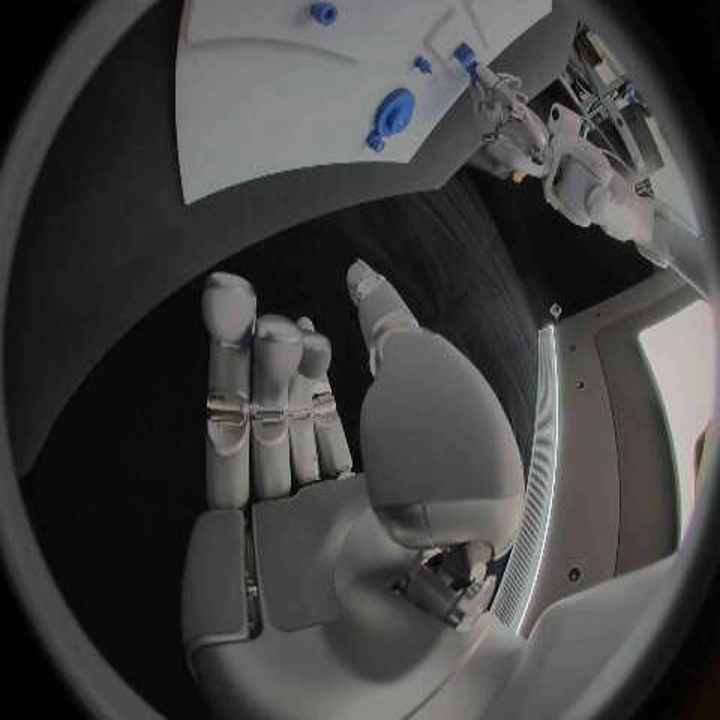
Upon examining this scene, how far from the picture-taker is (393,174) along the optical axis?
0.35 metres

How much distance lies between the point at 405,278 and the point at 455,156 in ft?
1.77

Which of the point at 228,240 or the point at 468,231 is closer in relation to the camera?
the point at 228,240

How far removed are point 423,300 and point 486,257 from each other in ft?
3.94

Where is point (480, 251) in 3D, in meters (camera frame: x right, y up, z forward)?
(1.147, 0.785, 1.534)

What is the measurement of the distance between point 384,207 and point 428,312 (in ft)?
1.63

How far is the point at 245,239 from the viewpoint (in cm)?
23.0

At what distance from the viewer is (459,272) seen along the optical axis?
1.25 m

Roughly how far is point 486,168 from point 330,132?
4.512 feet

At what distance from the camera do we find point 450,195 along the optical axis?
1413 millimetres

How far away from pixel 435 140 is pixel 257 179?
379mm

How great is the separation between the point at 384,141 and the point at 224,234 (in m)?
0.25

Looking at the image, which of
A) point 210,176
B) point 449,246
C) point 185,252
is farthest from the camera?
point 449,246

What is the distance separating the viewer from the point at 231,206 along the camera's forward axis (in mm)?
170

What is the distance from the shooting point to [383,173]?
1.067ft

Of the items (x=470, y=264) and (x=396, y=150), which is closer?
(x=396, y=150)

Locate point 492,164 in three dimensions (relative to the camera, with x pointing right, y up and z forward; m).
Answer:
(0.898, 1.015, 0.899)

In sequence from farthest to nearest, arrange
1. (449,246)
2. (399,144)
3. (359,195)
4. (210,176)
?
(449,246), (359,195), (399,144), (210,176)

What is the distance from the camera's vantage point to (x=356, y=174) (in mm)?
279

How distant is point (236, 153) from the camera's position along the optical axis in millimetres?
120

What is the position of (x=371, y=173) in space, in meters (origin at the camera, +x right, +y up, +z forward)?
(0.030, 0.265, 0.303)

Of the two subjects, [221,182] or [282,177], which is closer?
[221,182]

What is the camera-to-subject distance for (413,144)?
0.919 ft
